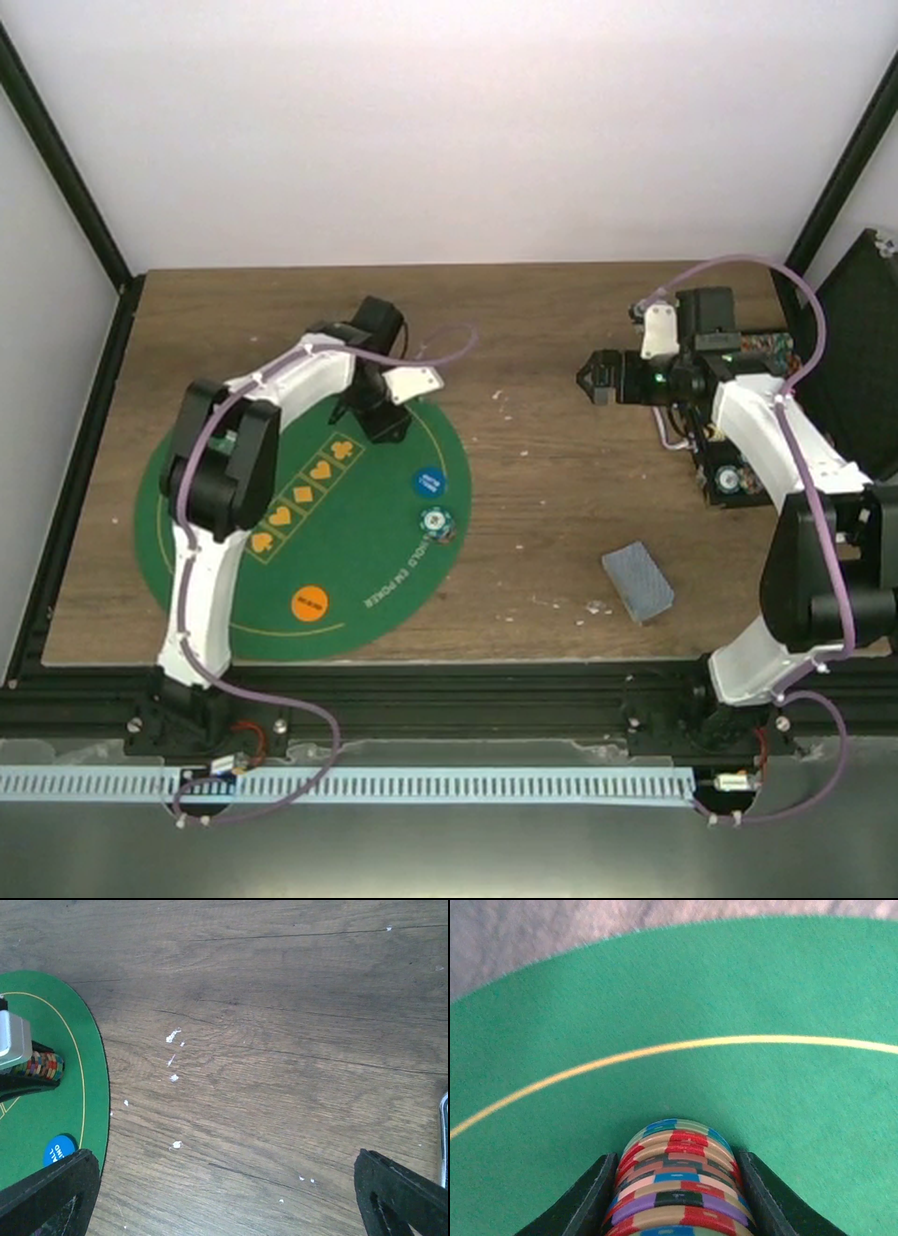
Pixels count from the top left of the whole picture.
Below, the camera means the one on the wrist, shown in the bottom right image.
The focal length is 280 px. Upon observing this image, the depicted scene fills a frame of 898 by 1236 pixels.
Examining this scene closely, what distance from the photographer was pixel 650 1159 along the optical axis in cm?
7.3

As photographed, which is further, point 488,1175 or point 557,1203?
point 488,1175

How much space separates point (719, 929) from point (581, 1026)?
0.171 feet

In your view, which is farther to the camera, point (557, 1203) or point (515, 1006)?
point (515, 1006)

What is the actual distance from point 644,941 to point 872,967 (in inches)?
2.71

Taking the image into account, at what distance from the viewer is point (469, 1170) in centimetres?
10.1

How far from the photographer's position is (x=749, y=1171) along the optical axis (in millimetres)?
79

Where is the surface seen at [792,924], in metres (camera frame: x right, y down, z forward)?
(0.034, -0.043, 0.080)

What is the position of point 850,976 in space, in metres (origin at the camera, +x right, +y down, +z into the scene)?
(0.053, -0.028, 0.082)

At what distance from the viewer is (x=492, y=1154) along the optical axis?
100 millimetres

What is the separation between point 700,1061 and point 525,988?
61mm

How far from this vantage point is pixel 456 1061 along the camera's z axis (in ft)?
0.31

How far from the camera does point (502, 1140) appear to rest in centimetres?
9.8

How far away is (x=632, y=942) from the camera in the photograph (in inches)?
3.27

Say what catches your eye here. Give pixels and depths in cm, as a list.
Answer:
- green felt mat (744, 990): 8.4 cm

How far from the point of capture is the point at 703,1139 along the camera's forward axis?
8.0 cm

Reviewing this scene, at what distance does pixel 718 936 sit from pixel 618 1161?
0.08 meters
